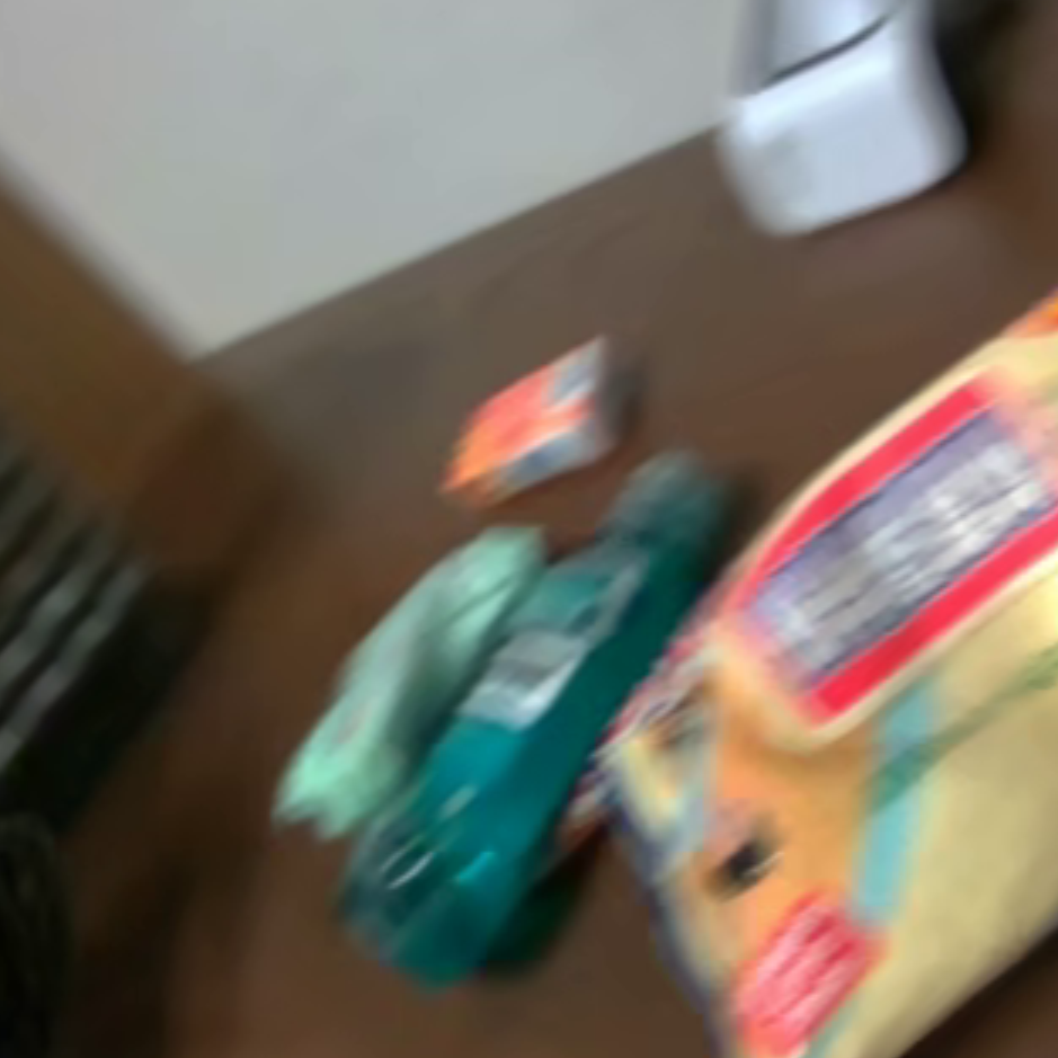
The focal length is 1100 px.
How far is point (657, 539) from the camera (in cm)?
34.4
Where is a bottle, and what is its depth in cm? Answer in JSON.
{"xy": [454, 853], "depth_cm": 29.4}
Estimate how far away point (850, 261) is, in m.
0.46
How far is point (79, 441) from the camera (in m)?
1.02
